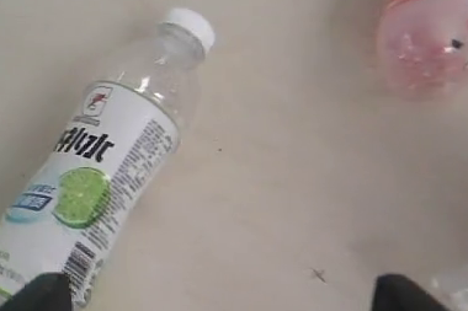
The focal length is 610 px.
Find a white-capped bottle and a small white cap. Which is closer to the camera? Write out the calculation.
White-capped bottle: at (62, 225), depth ≈ 32.5 cm
Small white cap: at (185, 19), depth ≈ 40.4 cm
Compare the depths: 32.5 < 40.4
Closer to the camera: white-capped bottle
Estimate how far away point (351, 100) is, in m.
0.42
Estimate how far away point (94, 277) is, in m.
0.34
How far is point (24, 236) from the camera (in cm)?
31.8
